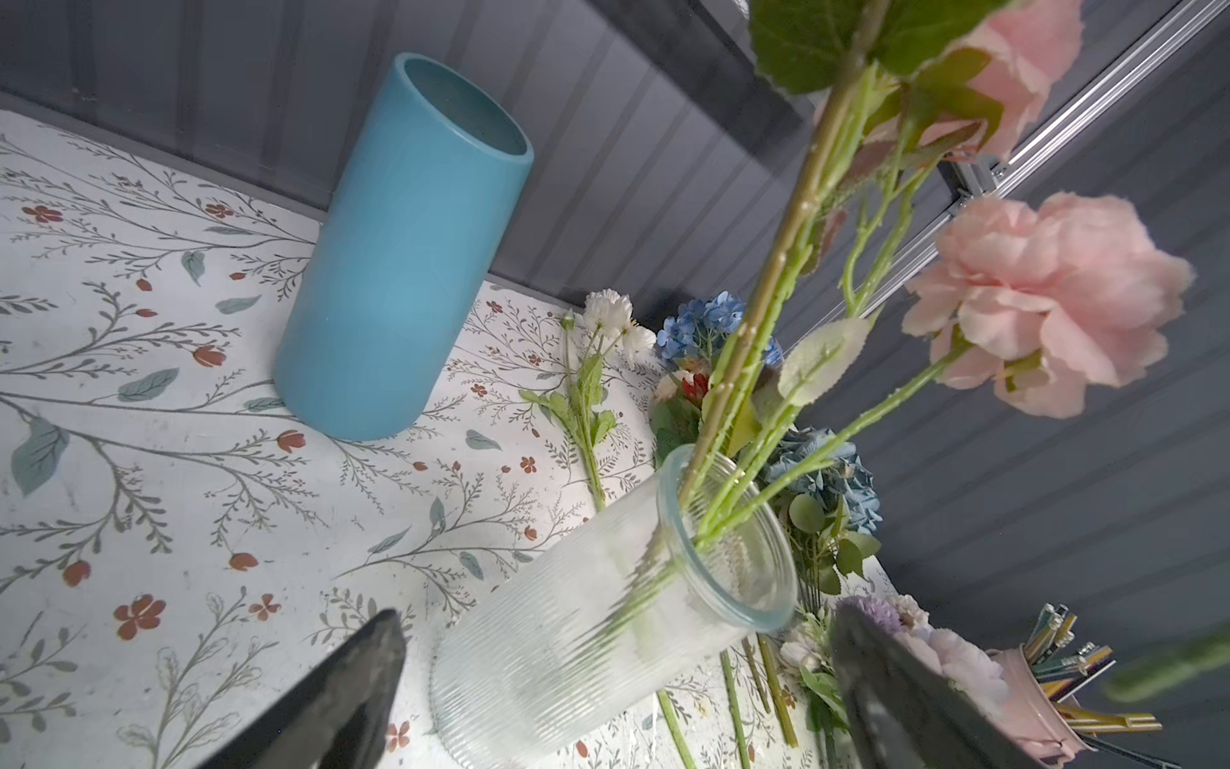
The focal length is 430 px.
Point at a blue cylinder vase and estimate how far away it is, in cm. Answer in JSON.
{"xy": [437, 169], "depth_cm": 19.6}
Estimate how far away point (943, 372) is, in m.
0.166
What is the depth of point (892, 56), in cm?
7.7
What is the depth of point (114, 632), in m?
0.188
